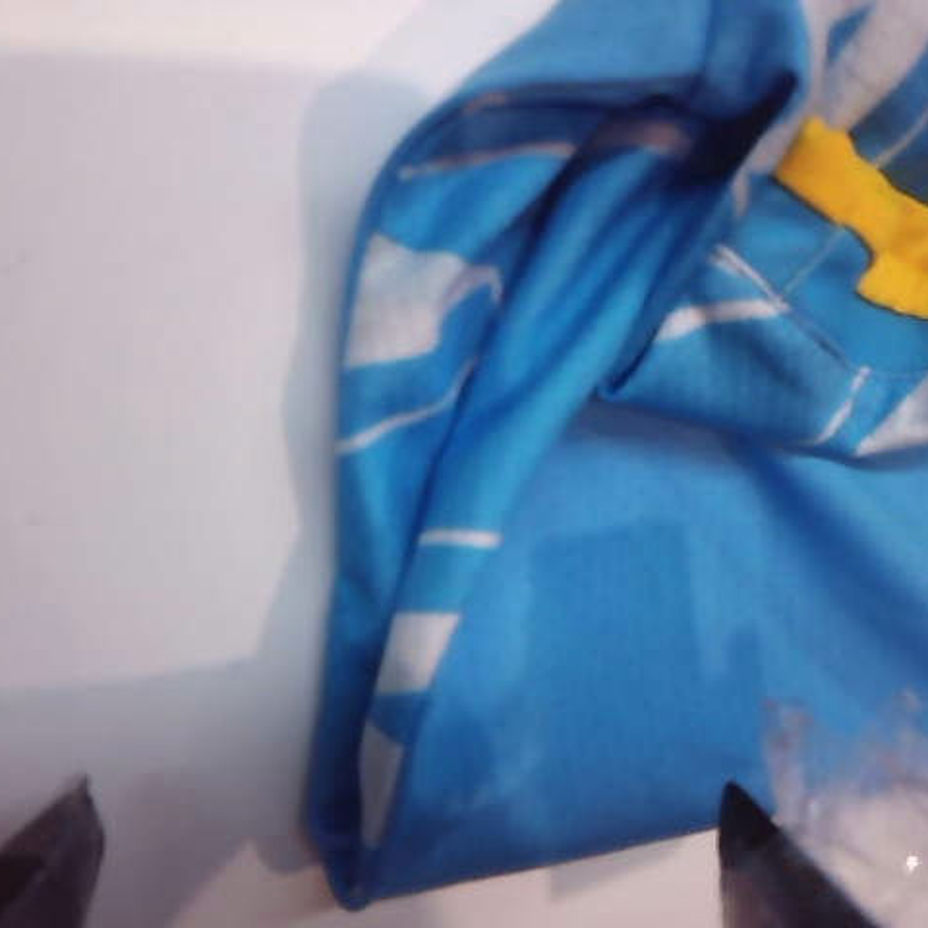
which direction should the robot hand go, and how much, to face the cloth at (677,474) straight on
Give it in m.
Right 0.042 m, then up 0.002 m.
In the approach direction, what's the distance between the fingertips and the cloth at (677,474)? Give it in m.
0.073 m.
